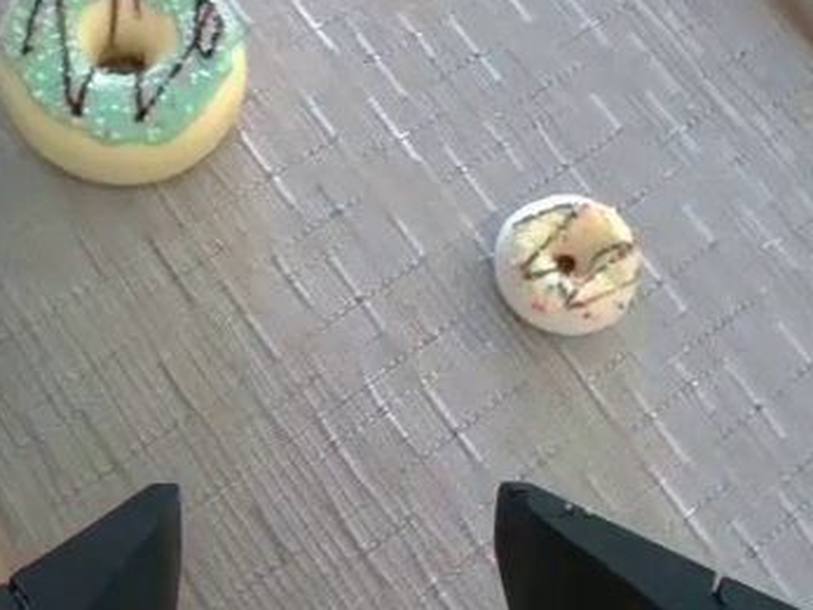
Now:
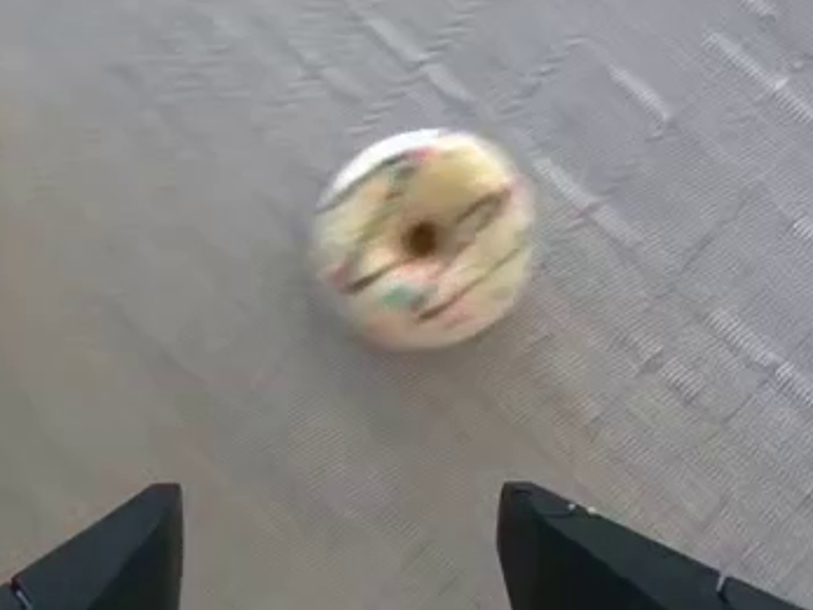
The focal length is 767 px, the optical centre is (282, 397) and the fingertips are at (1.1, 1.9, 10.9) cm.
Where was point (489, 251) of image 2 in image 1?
[617, 276]
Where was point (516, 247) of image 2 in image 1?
[633, 279]
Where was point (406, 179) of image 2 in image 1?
[571, 219]
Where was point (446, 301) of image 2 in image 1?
[587, 299]
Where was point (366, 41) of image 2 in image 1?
[536, 139]
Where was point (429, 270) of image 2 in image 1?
[576, 280]
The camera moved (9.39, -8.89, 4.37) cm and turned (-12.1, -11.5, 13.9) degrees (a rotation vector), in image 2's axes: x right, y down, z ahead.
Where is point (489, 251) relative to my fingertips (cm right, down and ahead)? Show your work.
Match in image 1: (617, 276)
Lens distortion: small
With the camera's turn undone = (617, 276) rotated by (12.1, 11.5, -13.9) degrees = (784, -40)
Shift in x = 784 − 489 = 295 px
Pixels from centre = 784 − 282 = 502 px
Depth = (focal length × move right − pixels from centre × move ahead) / shift = (767 × 9.39 − 502 × 4.37) / 295 = (7202.13 − 2193.74) / 295 = 5008.39 / 295 = 17.0 cm
Right of the camera = (x − centre x) × depth / focal length = (489 − 282) × 17.0 / 767 = 4.6 cm
Down from the camera = (y − centre y) × depth / focal length = (251 − 397) × 17.0 / 767 = -3.2 cm
From the fingertips = (right, down, depth) − fingertips = (4.6, -3.2, 17.0) − (1.1, 1.9, 10.9) = (3.5, -5.1, 6.1) cm
Between the fingers? no
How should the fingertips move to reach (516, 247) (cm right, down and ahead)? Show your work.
Match in image 1: (633, 279)
Lens distortion: small
With the camera's turn undone = (633, 279) rotated by (12.1, 11.5, -13.9) degrees = (806, -43)
Shift in x = 806 − 516 = 290 px
Pixels from centre = 806 − 282 = 524 px
Depth = (focal length × move right − pixels from centre × move ahead) / shift = (767 × 9.39 − 524 × 4.37) / 290 = (7202.13 − 2289.88) / 290 = 4912.25 / 290 = 16.9 cm
Right of the camera = (x − centre x) × depth / focal length = (516 − 282) × 16.9 / 767 = 5.2 cm
Down from the camera = (y − centre y) × depth / focal length = (247 − 397) × 16.9 / 767 = -3.3 cm
From the fingertips = (right, down, depth) − fingertips = (5.2, -3.3, 16.9) − (1.1, 1.9, 10.9) = (4.1, -5.2, 6.0) cm
Between the fingers? no
